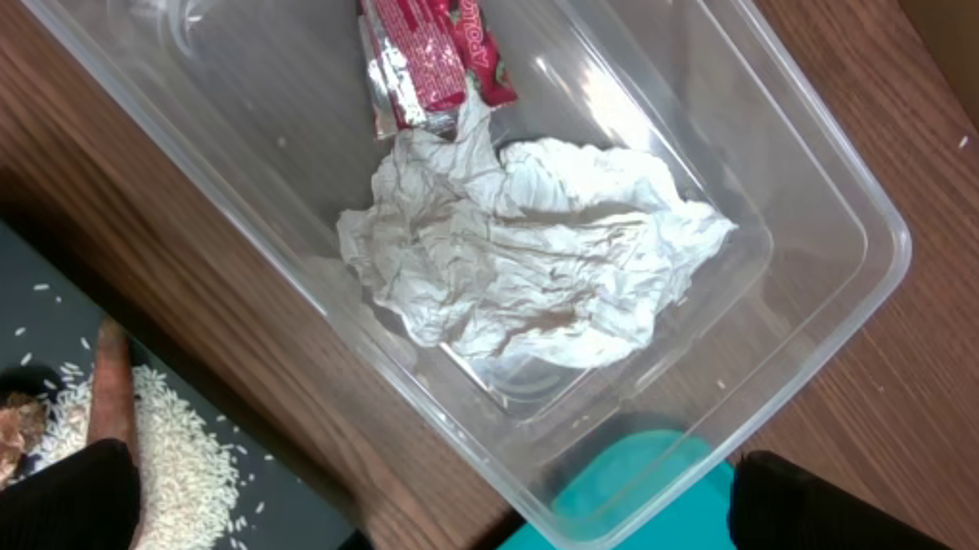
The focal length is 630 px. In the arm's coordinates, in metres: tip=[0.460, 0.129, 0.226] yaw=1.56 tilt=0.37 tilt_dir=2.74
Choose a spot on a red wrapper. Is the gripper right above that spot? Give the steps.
Red wrapper: at (428, 41)
Spot straight below the gripper: (375, 283)
Gap right in the image ≈ 0.023 m
Gap up in the image ≈ 0.106 m
Image right, in the arm's axes = (cos(yaw), sin(yaw)) = (cos(1.56), sin(1.56)) = (0.011, 1.000)
Image up, in the arm's axes = (-sin(yaw), cos(yaw)) = (-1.000, 0.011)
Move = gap right * image right + gap up * image up = 0.023 * (0.011, 1.000) + 0.106 * (-1.000, 0.011) = (-0.106, 0.024) m
New position = tip + move = (0.460, 0.129) + (-0.106, 0.024) = (0.354, 0.153) m
Length of the move = sqrt((-0.106)^2 + 0.024^2) = 0.109 m
Lined up (within 0.02 m)? 0.109 >= 0.02, so no
